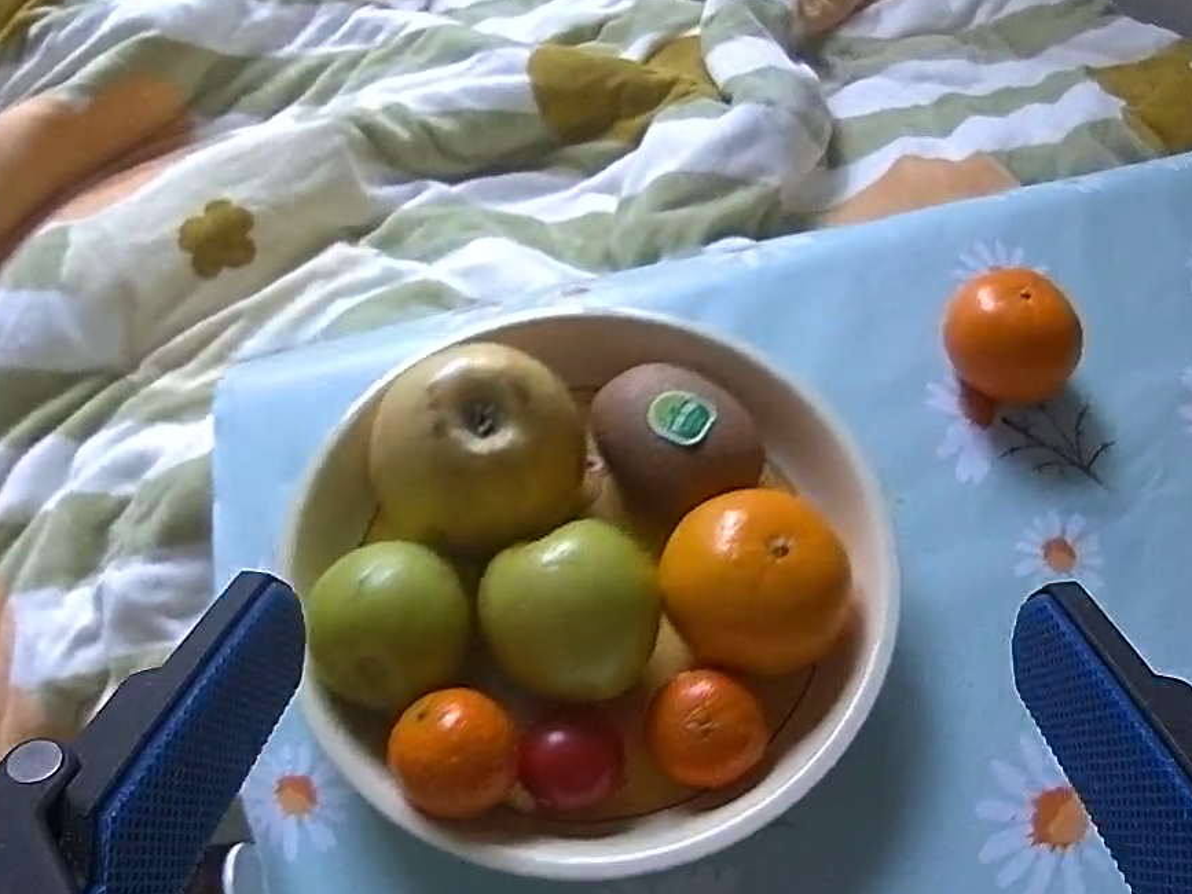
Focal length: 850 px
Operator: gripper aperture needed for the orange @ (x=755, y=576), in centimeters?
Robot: ~5.6 centimeters
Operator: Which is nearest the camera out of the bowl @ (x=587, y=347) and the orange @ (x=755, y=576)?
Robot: the orange
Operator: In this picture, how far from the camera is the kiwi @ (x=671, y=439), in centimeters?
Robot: ~27.4 centimeters
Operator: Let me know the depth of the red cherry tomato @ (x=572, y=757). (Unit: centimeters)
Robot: ~21.7 centimeters
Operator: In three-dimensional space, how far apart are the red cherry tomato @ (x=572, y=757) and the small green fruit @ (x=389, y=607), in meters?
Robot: ~0.067 meters
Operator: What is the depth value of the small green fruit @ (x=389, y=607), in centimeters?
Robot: ~22.4 centimeters
